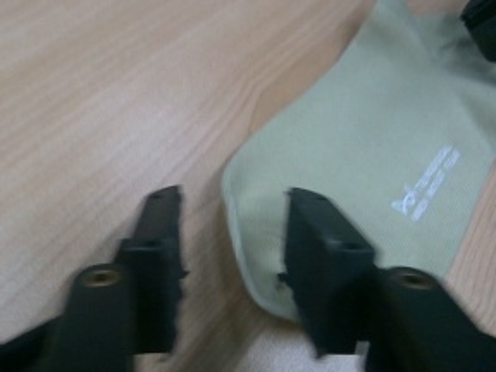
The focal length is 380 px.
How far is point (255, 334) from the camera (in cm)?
10.9
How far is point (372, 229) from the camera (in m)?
0.122
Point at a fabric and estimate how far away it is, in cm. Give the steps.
Pixel: (391, 136)
Endpoints: (298, 98), (457, 247)
Apparent span = sqrt((457 - 298)^2 + (247 - 98)^2) = 218 px
Real span ≈ 8.0 cm
Depth = focal length * real span / apparent span = 380 * 8.0 / 218 = 13.9 cm
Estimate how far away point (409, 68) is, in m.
0.168
